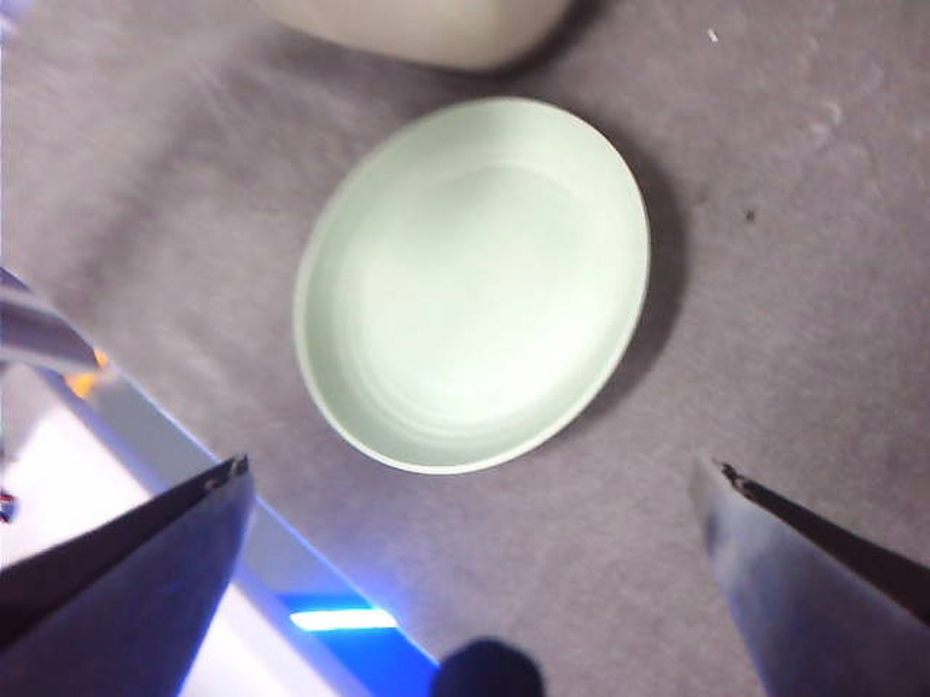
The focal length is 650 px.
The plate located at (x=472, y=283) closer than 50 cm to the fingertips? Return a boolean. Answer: True
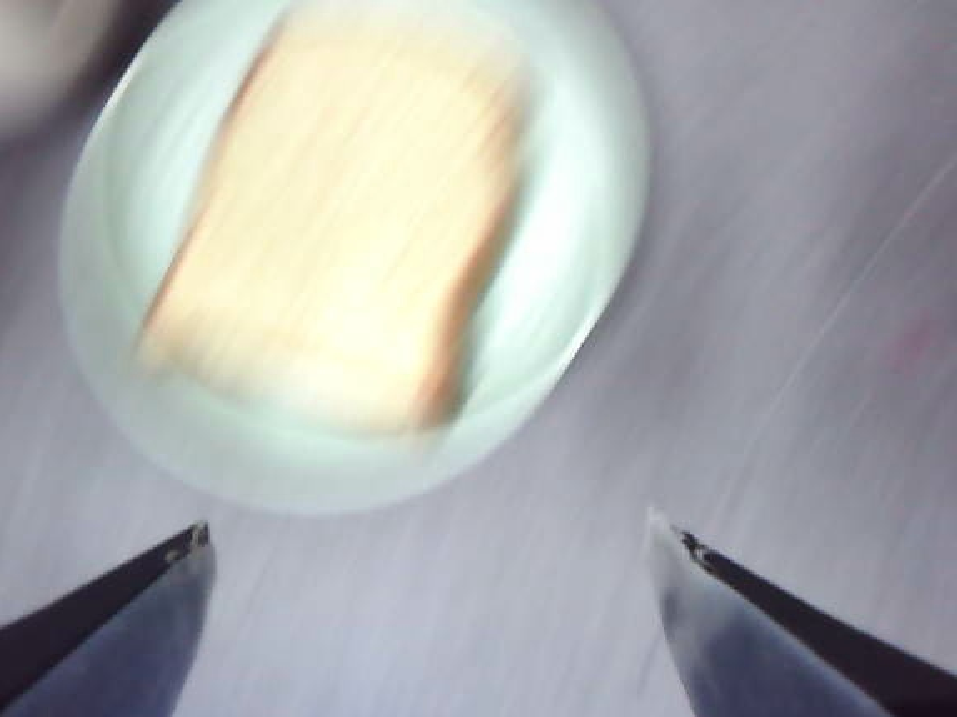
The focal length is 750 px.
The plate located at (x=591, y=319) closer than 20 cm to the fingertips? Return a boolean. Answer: True
